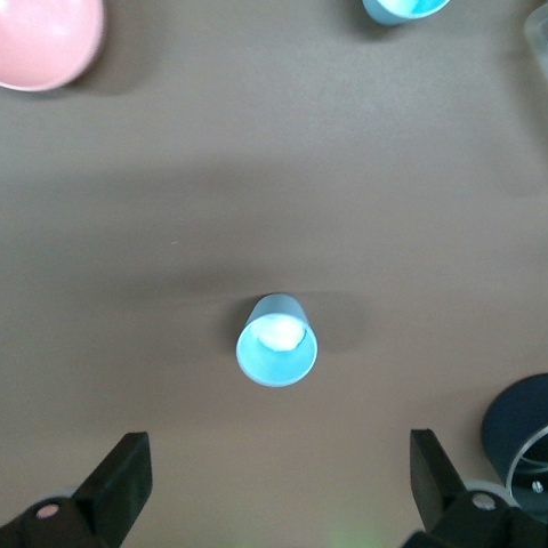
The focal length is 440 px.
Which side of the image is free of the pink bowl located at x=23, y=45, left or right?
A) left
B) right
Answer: B) right
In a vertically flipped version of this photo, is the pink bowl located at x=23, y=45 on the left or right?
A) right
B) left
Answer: B) left
